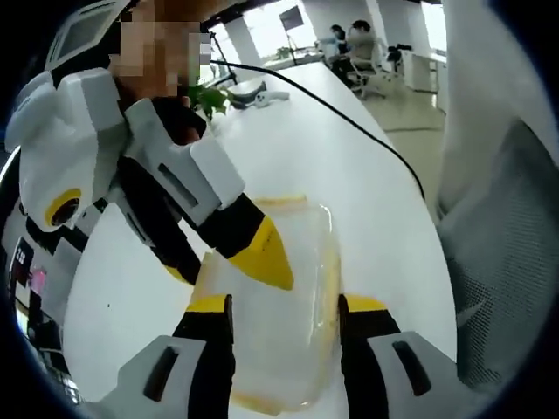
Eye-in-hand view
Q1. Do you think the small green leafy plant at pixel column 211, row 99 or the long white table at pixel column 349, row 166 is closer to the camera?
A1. long white table

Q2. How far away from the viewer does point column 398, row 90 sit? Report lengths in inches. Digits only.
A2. 93.4

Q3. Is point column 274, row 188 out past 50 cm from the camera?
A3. nope

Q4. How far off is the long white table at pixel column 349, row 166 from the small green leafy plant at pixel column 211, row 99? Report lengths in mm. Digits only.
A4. 475

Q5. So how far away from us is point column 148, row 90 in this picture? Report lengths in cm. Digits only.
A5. 6.0

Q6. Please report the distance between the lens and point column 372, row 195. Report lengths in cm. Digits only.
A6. 23.9

